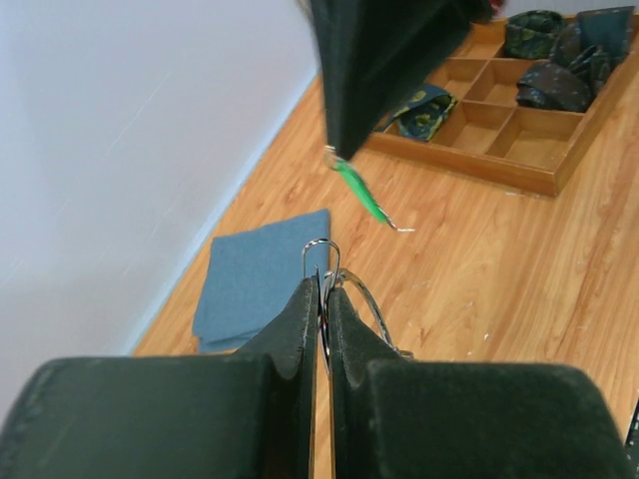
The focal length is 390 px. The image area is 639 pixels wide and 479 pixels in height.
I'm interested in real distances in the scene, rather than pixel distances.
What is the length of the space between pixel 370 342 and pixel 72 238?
71.1 centimetres

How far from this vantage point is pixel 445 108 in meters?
0.570

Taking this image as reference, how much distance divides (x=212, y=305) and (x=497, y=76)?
58.0cm

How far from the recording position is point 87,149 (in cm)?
63.5

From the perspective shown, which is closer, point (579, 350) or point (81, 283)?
point (579, 350)

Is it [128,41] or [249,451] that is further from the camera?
[128,41]

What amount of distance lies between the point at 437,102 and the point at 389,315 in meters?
0.319

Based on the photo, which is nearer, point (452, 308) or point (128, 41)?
point (452, 308)

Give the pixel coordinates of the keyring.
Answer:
(365,299)

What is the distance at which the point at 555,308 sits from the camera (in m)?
0.408

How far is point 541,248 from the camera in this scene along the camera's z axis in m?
0.446

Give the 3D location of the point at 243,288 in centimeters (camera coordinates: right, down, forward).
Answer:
(-13.6, 7.5, 64.1)

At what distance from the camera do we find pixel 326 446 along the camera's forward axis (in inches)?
2.48

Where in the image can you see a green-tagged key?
[359, 192]

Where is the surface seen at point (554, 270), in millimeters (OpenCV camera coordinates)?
(253, 31, 427)

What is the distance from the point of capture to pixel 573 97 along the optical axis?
454 millimetres

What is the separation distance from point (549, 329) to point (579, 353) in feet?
0.112

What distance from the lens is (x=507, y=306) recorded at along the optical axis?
434mm

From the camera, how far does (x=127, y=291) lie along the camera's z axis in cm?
73.4
